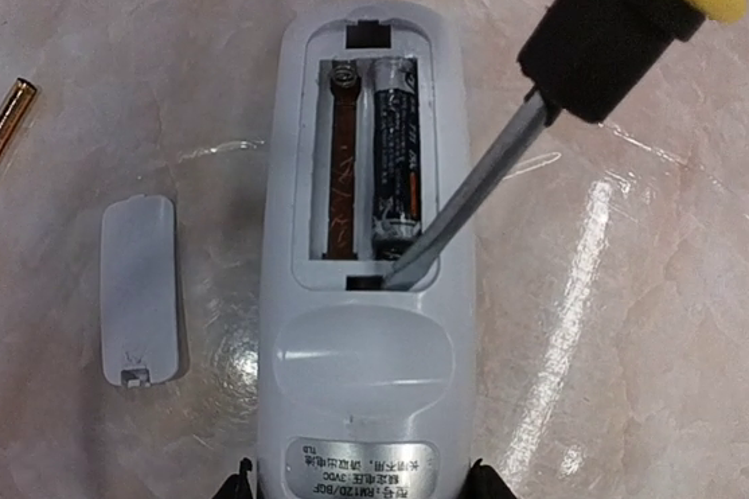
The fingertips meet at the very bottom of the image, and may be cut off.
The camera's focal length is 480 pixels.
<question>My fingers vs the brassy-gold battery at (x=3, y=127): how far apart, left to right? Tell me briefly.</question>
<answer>14.1 cm left.</answer>
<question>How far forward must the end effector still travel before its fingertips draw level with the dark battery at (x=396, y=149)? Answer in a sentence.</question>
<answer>That'd be 3.0 cm.</answer>
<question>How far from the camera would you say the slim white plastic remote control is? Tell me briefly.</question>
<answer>Looks like 8.4 cm.</answer>
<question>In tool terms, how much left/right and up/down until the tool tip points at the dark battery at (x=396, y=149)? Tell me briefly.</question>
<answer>0.8 cm right and 6.6 cm up, roughly.</answer>
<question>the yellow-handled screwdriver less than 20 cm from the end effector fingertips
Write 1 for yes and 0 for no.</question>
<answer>1</answer>
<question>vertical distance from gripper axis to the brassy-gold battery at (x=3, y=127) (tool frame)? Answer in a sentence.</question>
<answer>I'd say 6.8 cm up.</answer>
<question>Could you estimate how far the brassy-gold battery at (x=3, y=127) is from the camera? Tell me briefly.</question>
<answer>About 15.0 cm.</answer>
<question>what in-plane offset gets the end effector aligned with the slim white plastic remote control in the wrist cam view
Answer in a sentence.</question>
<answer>You'd go 0.1 cm right and 3.1 cm up.</answer>
